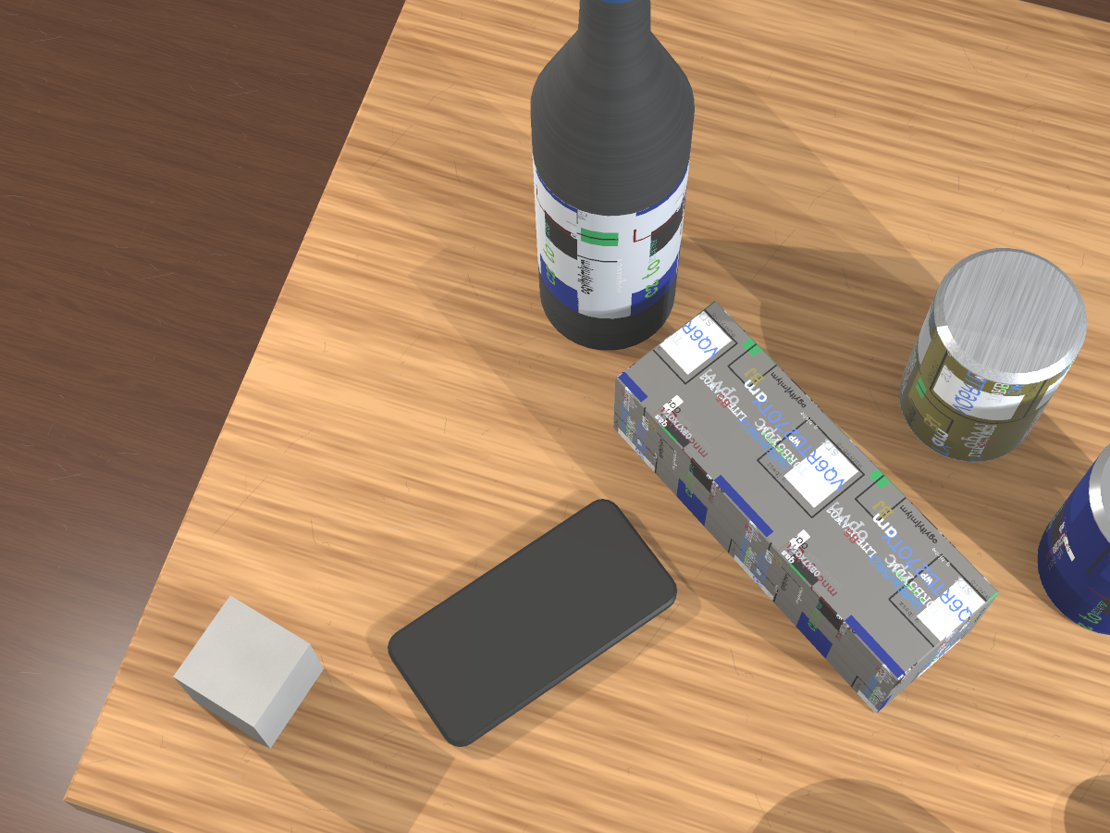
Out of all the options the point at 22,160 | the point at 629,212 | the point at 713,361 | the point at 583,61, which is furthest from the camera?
the point at 22,160

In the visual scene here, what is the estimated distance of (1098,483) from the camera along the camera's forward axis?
0.813 meters

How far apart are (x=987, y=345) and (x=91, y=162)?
1.138 metres

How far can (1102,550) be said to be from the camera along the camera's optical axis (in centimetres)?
81.6

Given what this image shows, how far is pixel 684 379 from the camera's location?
88.3 centimetres

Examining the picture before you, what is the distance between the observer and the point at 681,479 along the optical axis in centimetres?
90.3

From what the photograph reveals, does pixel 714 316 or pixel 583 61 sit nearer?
pixel 583 61

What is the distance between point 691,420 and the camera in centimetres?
87.4

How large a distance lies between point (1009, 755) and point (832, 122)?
1.234 feet

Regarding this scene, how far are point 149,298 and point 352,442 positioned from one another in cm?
79.2

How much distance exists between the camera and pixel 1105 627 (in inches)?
34.77

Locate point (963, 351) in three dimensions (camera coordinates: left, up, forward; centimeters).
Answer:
(-19.6, 3.1, 84.0)

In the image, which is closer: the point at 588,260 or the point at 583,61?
the point at 583,61

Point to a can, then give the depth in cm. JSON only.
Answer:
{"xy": [991, 354], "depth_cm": 83.9}

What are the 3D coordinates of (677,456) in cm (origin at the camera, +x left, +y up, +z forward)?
(-6.2, -2.0, 88.3)

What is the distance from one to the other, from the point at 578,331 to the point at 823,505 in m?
0.177

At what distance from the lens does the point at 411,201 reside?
3.290ft

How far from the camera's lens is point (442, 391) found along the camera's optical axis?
3.136ft

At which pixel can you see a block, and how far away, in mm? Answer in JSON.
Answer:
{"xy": [250, 671], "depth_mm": 847}
